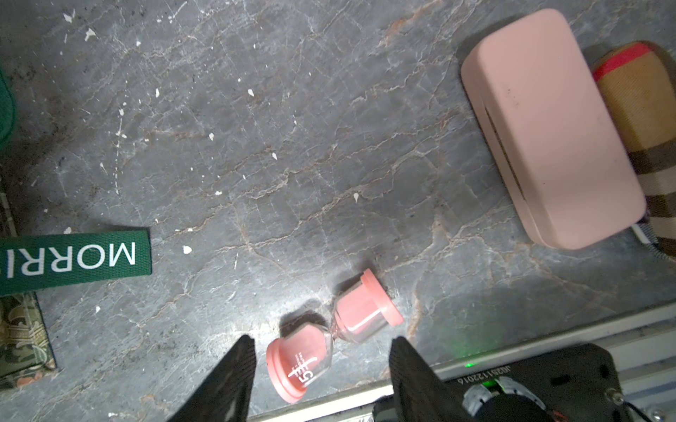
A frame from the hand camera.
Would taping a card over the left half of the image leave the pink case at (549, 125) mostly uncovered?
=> yes
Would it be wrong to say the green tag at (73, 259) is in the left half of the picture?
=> no
